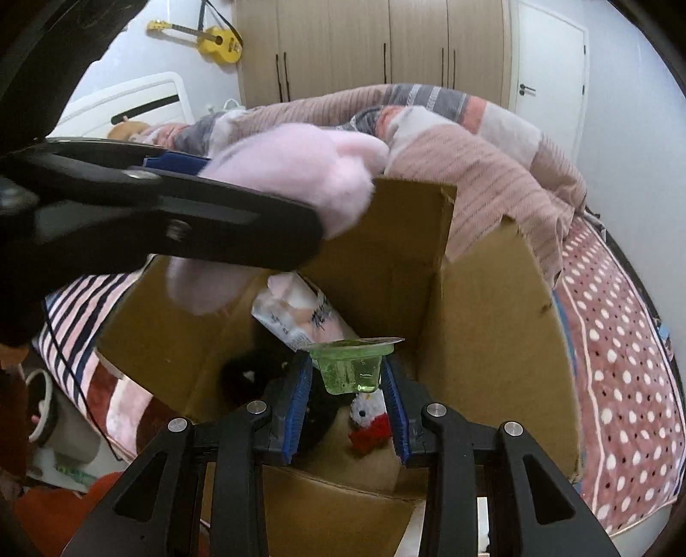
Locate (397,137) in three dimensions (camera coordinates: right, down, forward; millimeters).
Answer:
(86, -240, 352)

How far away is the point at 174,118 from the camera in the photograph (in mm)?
1115

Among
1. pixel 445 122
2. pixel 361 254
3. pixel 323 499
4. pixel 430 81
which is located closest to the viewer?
pixel 323 499

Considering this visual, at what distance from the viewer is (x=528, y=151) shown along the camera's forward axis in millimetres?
391

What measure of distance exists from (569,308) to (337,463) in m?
0.367

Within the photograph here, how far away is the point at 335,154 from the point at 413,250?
0.119 metres

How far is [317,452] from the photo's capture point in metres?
0.196

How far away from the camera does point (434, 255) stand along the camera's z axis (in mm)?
176

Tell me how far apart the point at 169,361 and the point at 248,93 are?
2497mm

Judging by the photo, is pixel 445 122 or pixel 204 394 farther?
pixel 445 122

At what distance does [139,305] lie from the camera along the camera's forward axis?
10.0cm

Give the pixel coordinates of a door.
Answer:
[552, 63]

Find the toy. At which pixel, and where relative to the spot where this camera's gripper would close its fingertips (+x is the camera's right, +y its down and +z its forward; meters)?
[296, 171], offset (-0.013, -0.067, -0.068)

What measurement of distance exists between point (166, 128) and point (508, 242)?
3.555ft

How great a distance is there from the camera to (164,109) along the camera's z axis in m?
1.012

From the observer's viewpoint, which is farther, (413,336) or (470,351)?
(413,336)

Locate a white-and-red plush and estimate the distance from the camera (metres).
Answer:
(368, 418), 0.194 metres

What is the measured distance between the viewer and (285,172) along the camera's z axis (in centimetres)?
6.0

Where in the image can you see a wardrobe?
(368, 42)

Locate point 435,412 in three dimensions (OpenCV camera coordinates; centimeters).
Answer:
(2.9, 3.7, 7.2)

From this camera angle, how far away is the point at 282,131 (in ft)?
0.221

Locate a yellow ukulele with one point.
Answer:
[214, 42]

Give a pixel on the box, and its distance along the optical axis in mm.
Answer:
(492, 320), 115 mm
